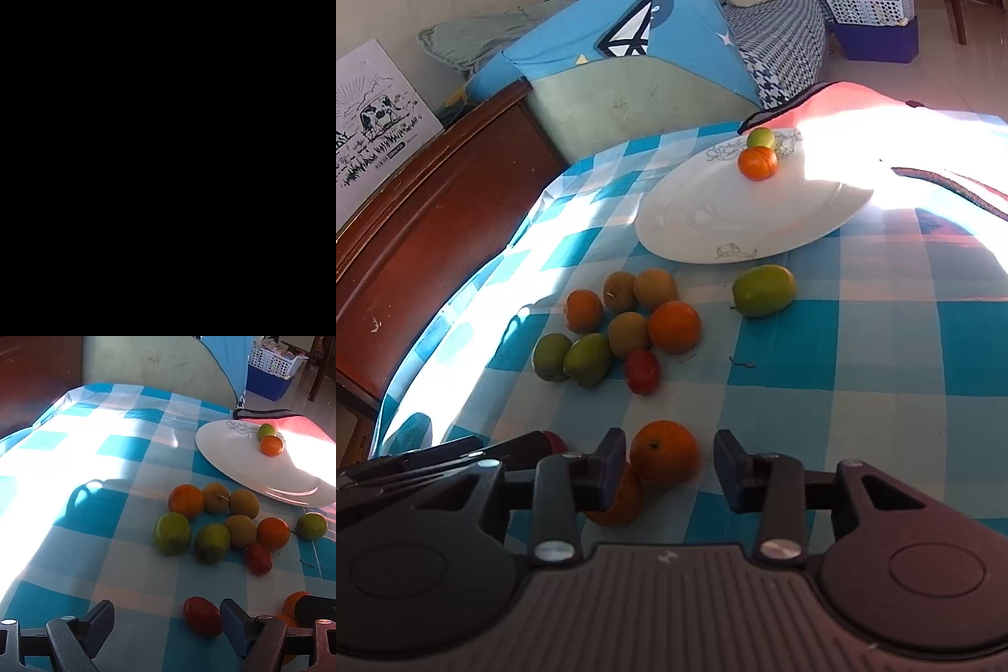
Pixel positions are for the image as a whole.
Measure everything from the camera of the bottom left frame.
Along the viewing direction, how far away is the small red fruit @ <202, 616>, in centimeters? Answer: 16.4 centimeters
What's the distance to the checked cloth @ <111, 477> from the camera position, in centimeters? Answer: 27.8 centimeters
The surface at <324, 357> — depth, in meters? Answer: 1.827 meters
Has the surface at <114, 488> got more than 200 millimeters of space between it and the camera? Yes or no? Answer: yes
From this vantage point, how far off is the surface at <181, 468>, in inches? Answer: 12.1 inches
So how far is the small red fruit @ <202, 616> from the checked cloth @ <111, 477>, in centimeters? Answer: 17.2 centimeters
